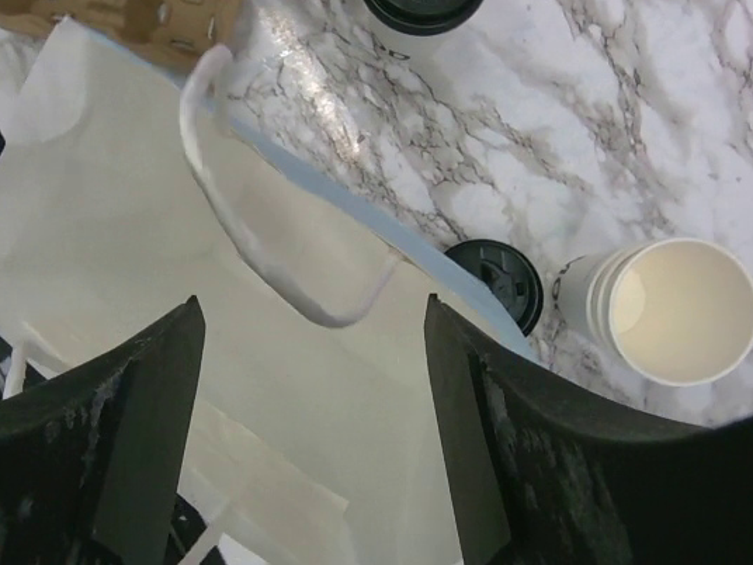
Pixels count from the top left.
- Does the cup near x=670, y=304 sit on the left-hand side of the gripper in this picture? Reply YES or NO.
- NO
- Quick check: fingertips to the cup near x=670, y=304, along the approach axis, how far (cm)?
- About 11.9 cm
